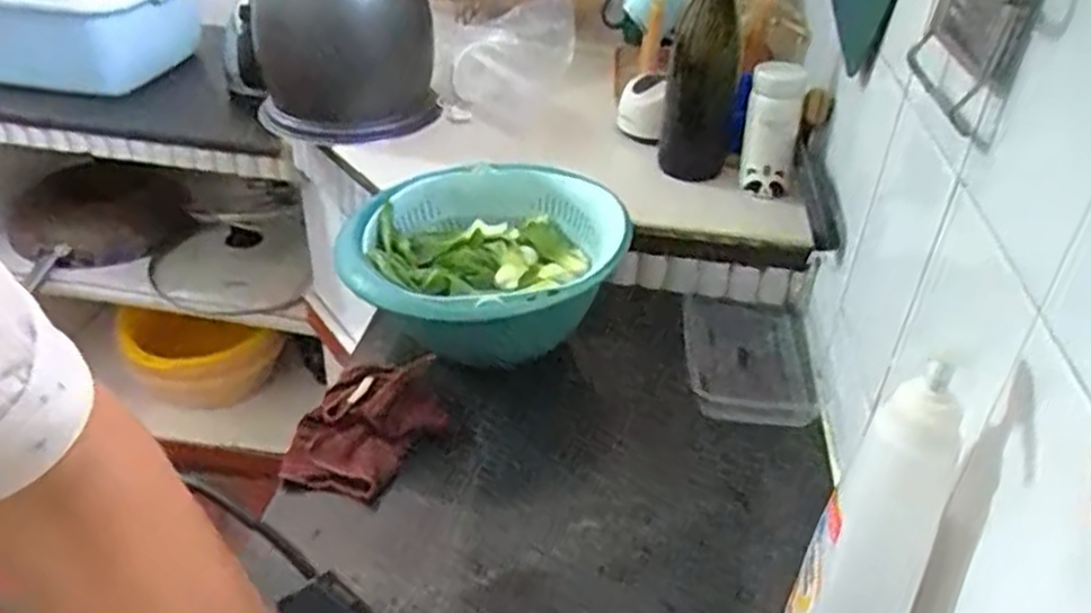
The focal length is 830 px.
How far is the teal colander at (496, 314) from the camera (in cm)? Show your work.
Opposite edges: (333, 247), (629, 245)
Real span ~ 28.6 cm
Span in pixels = sqrt((629 - 333)**2 + (247 - 245)**2) = 296 px
Depth = focal length * real span / span in pixels = 830 * 28.6 / 296 = 80.2 cm
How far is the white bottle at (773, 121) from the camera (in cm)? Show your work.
Opposite edges: (785, 61), (761, 197)
Real span ~ 15.0 cm
Span in pixels = sqrt((785 - 761)**2 + (197 - 61)**2) = 138 px
Depth = focal length * real span / span in pixels = 830 * 15.0 / 138 = 90.2 cm
